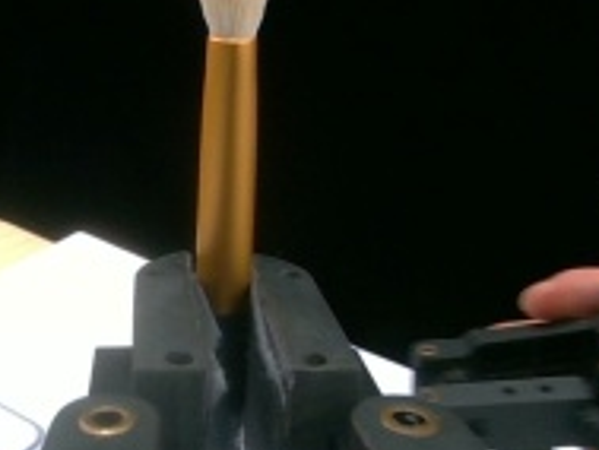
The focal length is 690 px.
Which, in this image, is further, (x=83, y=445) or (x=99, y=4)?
(x=99, y=4)

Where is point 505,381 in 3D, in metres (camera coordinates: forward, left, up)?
(0.225, -0.061, -0.048)

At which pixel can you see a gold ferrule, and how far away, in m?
(229, 128), 0.094 m

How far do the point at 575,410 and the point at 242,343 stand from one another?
0.491ft

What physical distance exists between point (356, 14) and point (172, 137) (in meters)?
0.381

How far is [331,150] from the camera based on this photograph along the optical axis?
1.160 m

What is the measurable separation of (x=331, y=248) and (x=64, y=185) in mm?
562

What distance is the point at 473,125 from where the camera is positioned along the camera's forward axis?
3.563 ft

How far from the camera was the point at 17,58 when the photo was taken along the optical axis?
1323 mm

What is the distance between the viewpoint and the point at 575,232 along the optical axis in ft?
3.548

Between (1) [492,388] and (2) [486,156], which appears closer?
(1) [492,388]

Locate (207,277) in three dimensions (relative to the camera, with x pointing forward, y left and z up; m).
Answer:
(0.098, 0.013, -0.008)

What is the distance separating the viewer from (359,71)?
3.658 ft

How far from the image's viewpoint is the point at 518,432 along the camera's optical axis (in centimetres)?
21.7

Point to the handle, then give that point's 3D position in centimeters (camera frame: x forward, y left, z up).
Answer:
[229, 172], at (9.5, 1.0, 0.7)

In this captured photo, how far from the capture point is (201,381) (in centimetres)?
7.6

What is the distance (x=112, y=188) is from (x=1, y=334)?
0.945m

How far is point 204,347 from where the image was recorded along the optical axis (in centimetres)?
8.1

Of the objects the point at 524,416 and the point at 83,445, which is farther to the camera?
the point at 524,416
